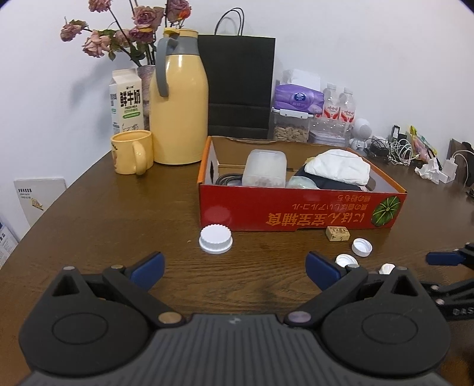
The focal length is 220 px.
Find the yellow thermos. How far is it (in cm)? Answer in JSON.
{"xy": [177, 101], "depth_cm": 41.8}
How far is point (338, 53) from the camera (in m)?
0.576
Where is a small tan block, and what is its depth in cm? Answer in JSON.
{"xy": [338, 233], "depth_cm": 28.5}
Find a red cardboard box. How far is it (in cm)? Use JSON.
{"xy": [299, 210], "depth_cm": 28.1}
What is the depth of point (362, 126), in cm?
65.2
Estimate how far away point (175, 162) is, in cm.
48.1
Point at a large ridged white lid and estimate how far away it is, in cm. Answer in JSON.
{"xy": [215, 239], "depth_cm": 25.8}
